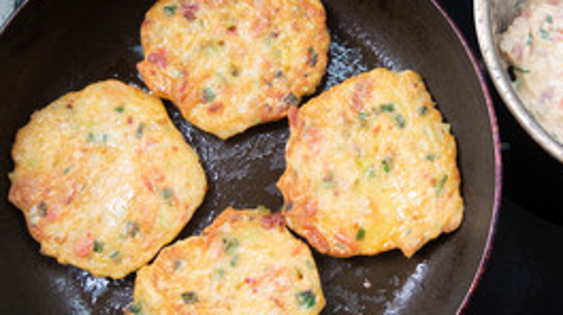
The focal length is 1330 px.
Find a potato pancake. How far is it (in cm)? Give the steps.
Position in the image: (105, 177)
Edges: (43, 109), (163, 243)
Size in pixels = sqrt((163 - 43)^2 + (243 - 109)^2) = 180 px
Real size: about 9.3 cm
Depth = focal length * real size / size in pixels = 1330 * 9.3 / 180 = 68.7 cm
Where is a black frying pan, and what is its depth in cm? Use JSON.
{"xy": [237, 171], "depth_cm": 70.4}
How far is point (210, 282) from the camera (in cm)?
67.5
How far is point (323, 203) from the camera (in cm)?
67.8
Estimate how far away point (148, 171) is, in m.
0.683
